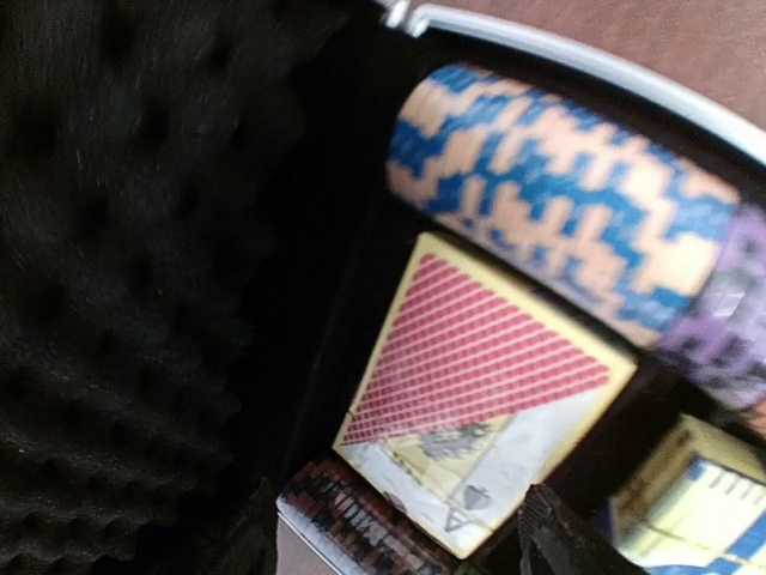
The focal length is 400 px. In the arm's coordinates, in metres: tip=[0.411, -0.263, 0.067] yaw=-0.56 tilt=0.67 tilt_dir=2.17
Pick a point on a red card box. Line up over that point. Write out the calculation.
Red card box: at (479, 383)
Where the gripper would land: (450, 463)
Error right in the picture ≈ 0.007 m
Error up in the picture ≈ 0.028 m
Picture right, in the arm's axes = (cos(yaw), sin(yaw)) = (cos(-0.56), sin(-0.56)) = (0.847, -0.531)
Picture up, in the arm's axes = (-sin(yaw), cos(yaw)) = (0.531, 0.847)
Move = error right · picture right + error up · picture up = 0.007 · (0.847, -0.531) + 0.028 · (0.531, 0.847) = (0.021, 0.020) m
New position = tip + move = (0.411, -0.263) + (0.021, 0.020) = (0.432, -0.243) m
Length of the move = √(0.021² + 0.020²) = 0.029 m
Lined up before moving (within 0.02 m)? 0.029 ≥ 0.02, so no
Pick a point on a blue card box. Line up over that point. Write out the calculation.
Blue card box: at (694, 491)
Where the gripper would land: (450, 463)
Error right in the picture ≈ 0.067 m
Error up in the picture ≈ 0.017 m (measured parallel to the ground, though from here the point appears below the landing spot)
Picture right, in the arm's axes = (cos(yaw), sin(yaw)) = (cos(-0.56), sin(-0.56)) = (0.847, -0.531)
Picture up, in the arm's axes = (-sin(yaw), cos(yaw)) = (0.531, 0.847)
Move = error right · picture right + error up · picture up = 0.067 · (0.847, -0.531) + 0.017 · (0.531, 0.847) = (0.066, -0.021) m
New position = tip + move = (0.411, -0.263) + (0.066, -0.021) = (0.477, -0.284) m
Length of the move = √(0.066² + (-0.021)²) = 0.069 m
Lined up before moving (within 0.02 m)? 0.069 ≥ 0.02, so no
